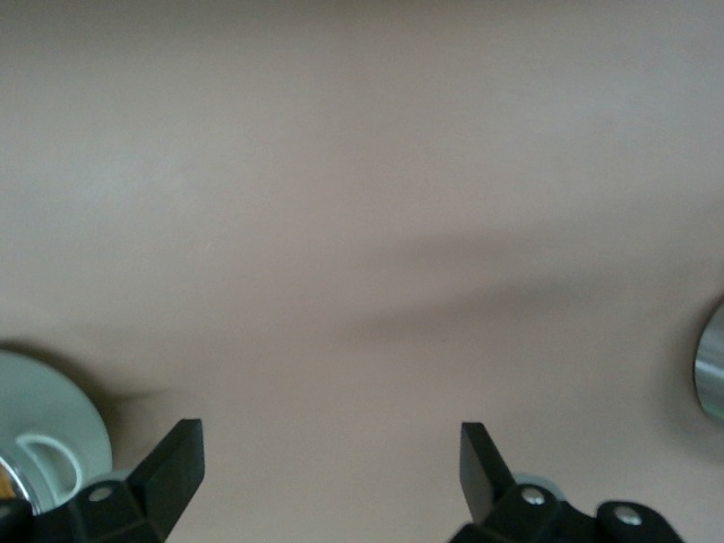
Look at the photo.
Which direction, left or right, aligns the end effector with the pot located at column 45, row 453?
Left.

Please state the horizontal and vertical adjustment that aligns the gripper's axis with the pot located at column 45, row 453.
27.8cm left; 13.0cm down.

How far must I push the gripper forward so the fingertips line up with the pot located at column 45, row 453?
22.0cm.

